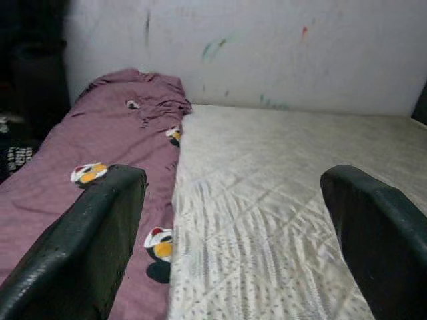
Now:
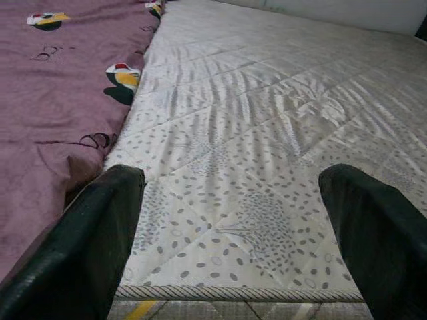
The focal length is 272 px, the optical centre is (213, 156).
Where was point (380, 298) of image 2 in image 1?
on the gripper
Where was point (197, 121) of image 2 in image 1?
[229, 291]
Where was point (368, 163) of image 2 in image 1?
out of view
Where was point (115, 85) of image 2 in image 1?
[154, 260]
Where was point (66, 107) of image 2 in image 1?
[119, 307]
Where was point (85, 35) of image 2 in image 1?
hidden
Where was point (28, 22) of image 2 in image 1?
[72, 180]
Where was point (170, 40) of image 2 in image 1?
[191, 173]
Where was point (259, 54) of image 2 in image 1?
[272, 177]
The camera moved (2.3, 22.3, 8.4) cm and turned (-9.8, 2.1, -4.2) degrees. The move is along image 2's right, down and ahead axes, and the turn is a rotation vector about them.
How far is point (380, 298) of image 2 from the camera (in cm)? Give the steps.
Match in image 1: it moves with the camera, so can't triangulate
Estimated depth ~ 7.0 cm
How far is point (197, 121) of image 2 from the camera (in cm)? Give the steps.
Match in image 1: (229, 291)
Lens distortion: small
Corrected for the turn = (229, 291) rotated by (9.8, -2.1, 4.2) degrees = (211, 237)
Shift in y = 237 - 121 = 116 px
Pixels from centre = 237 - 156 = 81 px
Depth = (focal length * move down - pixels from centre * move ahead) / shift = (272 * 22.3 - 81 * 8.4) / 116 = (6065.6 - 680.4) / 116 = 5385.2 / 116 = 46.4 cm
